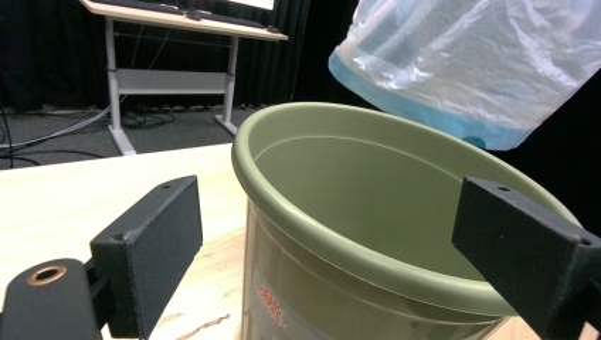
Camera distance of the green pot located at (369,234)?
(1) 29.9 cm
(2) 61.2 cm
1
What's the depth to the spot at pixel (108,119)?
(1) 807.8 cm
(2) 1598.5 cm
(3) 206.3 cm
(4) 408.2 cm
3
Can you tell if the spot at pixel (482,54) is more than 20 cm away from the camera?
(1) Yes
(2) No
1
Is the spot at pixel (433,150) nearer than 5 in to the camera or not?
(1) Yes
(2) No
2
